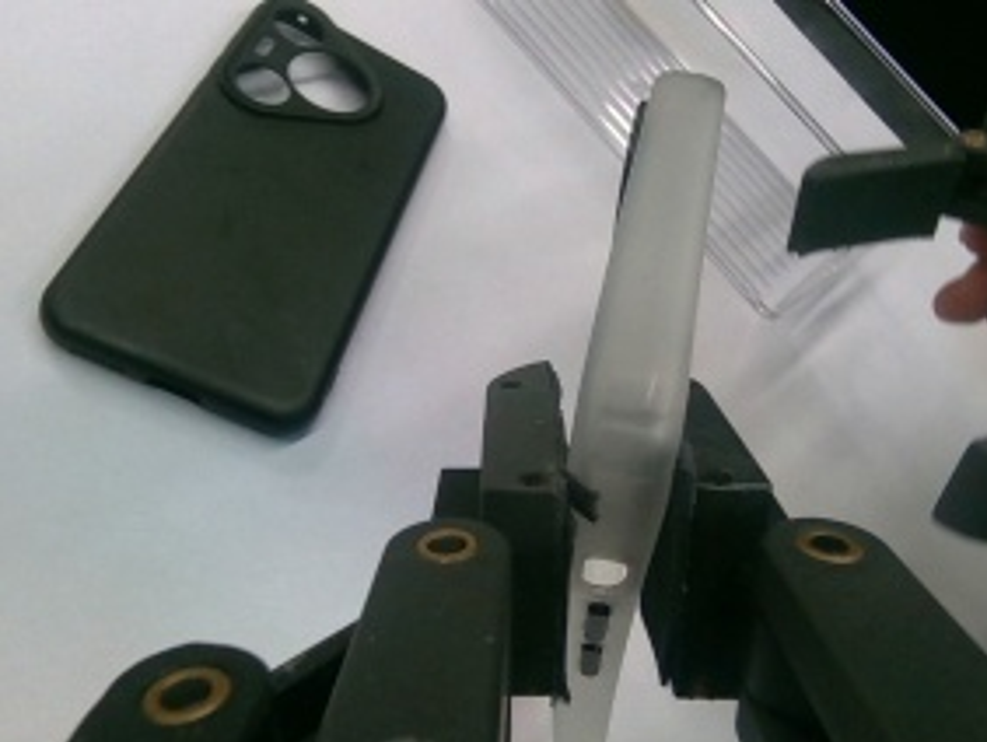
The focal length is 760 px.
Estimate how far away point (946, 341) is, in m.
0.396
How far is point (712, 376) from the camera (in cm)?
30.8
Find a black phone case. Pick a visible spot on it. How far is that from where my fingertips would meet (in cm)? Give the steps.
Where the fingertips would meet: at (578, 433), depth: about 11.2 cm
Black phone case: at (208, 288), depth: about 21.7 cm
Ahead = object depth - fingertip depth = 21.7 - 11.2 = 10.5 cm
Right of the fingertips: about -9.7 cm
Down from the fingertips: about -4.0 cm
Straight-line distance = sqrt(ahead^2 + right^2 + down^2) = sqrt(10.5^2 + (-9.7)^2 + (-4.0)^2) = 14.8 cm
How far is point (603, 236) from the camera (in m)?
0.316
